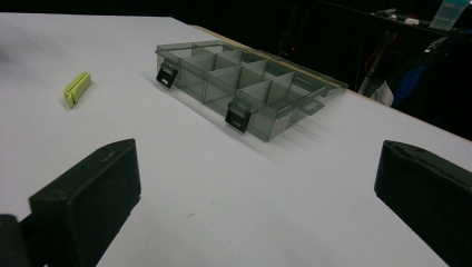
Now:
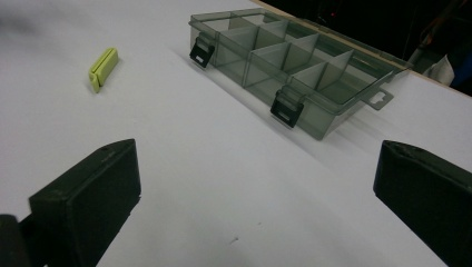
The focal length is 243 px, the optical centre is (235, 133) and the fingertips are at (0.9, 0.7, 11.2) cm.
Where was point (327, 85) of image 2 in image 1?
[276, 100]
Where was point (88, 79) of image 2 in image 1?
[63, 97]
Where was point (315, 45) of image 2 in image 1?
[265, 69]
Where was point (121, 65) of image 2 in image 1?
[94, 86]
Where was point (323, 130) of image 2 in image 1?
[268, 133]
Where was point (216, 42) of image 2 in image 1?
[179, 67]
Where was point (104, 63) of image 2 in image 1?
[78, 84]
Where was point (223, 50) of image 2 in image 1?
[185, 73]
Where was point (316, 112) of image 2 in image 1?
[261, 119]
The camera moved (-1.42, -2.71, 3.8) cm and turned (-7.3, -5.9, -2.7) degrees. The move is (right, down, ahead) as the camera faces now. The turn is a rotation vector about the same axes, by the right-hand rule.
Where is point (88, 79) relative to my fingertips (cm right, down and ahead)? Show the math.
Match in image 1: (63, 97)
Lens distortion: small
With the camera's turn undone = (63, 97) rotated by (7.3, 5.9, 2.7) degrees = (96, 61)
Shift in y = 61 - 79 = -18 px
Pixels from centre = 61 - 133 = -72 px
Depth = (focal length * move down - pixels from centre * move ahead) / shift = (243 * (-2.71) - (-72) * 3.8) / (-18) = (-658.53 - (-273.6)) / (-18) = -384.93 / (-18) = 21.4 cm
Right of the camera ~ -13.1 cm
Down from the camera ~ -4.8 cm
From the fingertips = (right, down, depth) - fingertips = (-13.1, -4.8, 21.4) - (0.9, 0.7, 11.2) = (-14.0, -5.5, 10.2) cm
Between the fingers? no
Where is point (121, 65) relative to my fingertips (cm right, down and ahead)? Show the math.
Match in image 1: (94, 86)
Lens distortion: small, but the parallax is too slight for a reliable depth
Depth by eye ~ 25.1 cm
Right of the camera = (x - centre x) * depth / focal length = (121 - 235) * 25.1 / 243 = -11.8 cm
Down from the camera = (y - centre y) * depth / focal length = (65 - 133) * 25.1 / 243 = -7.0 cm
From the fingertips = (right, down, depth) - fingertips = (-11.8, -7.0, 25.1) - (0.9, 0.7, 11.2) = (-12.7, -7.7, 13.9) cm
Between the fingers? no
